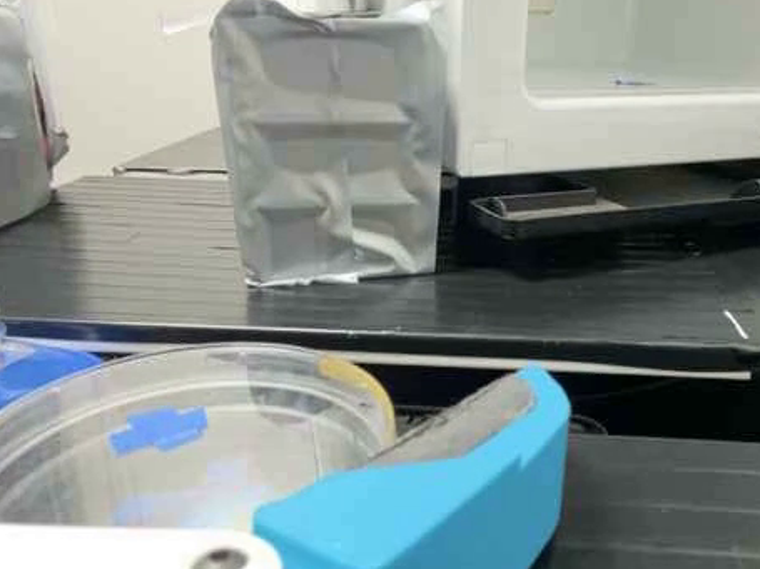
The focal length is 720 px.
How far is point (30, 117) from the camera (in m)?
0.417
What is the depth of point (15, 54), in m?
0.404
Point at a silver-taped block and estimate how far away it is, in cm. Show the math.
Position in the image: (329, 149)
Edges: (326, 16), (340, 281)
Size in pixels = sqrt((340 - 326)^2 + (281 - 16)^2) = 265 px
Real size ≈ 11.2 cm
Distance from the camera = focal length * real size / size in pixels = 720 * 11.2 / 265 = 30.4 cm
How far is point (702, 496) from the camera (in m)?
0.176
